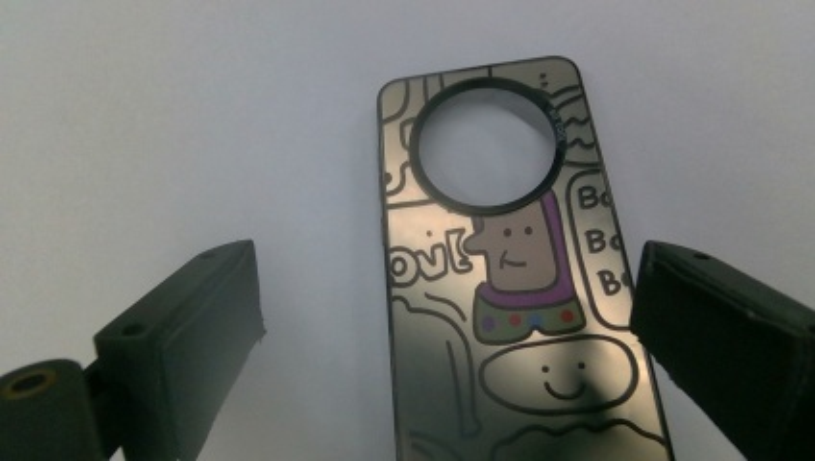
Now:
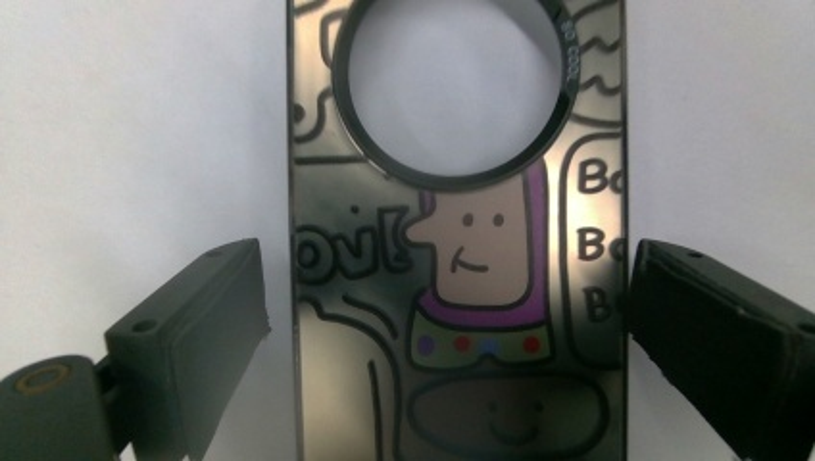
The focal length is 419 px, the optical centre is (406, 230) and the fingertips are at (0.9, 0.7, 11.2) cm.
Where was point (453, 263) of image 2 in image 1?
[501, 262]
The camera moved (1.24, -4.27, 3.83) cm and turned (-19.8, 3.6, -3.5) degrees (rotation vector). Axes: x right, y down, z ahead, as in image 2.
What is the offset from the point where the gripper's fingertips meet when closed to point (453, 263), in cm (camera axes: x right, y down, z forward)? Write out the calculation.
In image 1: (501, 262)
Lens distortion: small
Without the rotation = (501, 262) rotated by (19.8, -3.6, 3.5) degrees = (478, 120)
Disparity in y = 120 - 263 = -143 px
Pixels from centre = 120 - 230 = -110 px
Depth = (focal length * move down - pixels from centre * move ahead) / disparity = (419 * (-4.27) - (-110) * 3.83) / (-143) = (-1789.13 - (-421.3)) / (-143) = -1367.83 / (-143) = 9.6 cm
Right of the camera = (x - centre x) * depth / focal length = (453 - 406) * 9.6 / 419 = 1.1 cm
Down from the camera = (y - centre y) * depth / focal length = (263 - 230) * 9.6 / 419 = 0.8 cm
Offset = (right, down, depth) - fingertips = (1.1, 0.8, 9.6) - (0.9, 0.7, 11.2) = (0.2, 0.1, -1.6) cm
Would the fingertips close on that exact spot? yes
